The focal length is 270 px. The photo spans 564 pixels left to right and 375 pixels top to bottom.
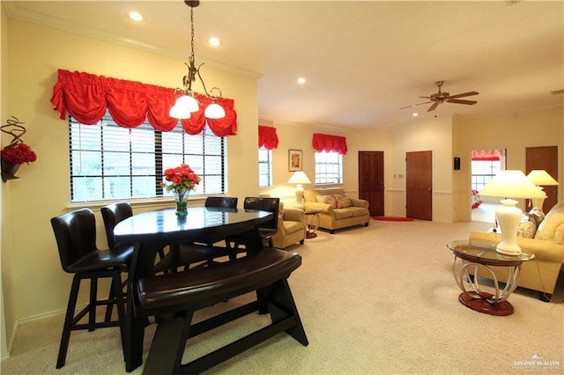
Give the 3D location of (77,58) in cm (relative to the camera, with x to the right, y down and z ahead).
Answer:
(-192, -121, 253)

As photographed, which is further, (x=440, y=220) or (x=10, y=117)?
(x=440, y=220)

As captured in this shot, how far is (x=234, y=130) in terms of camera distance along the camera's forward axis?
11.3 feet

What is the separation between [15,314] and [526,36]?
215 inches

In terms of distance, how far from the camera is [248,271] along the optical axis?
5.70 feet

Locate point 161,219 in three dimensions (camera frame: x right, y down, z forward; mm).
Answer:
(-919, 246, 2055)

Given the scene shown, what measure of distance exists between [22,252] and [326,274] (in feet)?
9.93

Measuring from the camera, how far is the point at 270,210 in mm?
2869

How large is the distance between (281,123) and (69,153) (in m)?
4.48

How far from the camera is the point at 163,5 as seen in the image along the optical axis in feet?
7.41

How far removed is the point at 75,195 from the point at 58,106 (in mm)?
827

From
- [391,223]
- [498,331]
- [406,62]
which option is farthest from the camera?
[391,223]

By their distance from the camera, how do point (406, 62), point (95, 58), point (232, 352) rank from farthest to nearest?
point (406, 62), point (95, 58), point (232, 352)

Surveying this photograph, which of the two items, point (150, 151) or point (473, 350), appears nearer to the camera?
point (473, 350)

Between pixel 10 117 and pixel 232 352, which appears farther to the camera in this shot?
pixel 10 117

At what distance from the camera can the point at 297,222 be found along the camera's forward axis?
15.3ft

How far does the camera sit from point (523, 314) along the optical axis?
7.73 feet

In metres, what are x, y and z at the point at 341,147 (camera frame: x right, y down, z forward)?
(1.64, -1.11, 7.41)

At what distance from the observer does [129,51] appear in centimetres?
280

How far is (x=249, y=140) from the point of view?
12.1 feet

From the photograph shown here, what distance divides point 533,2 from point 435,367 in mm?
2973

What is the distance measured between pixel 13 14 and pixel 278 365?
346 centimetres

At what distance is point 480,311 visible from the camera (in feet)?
7.82
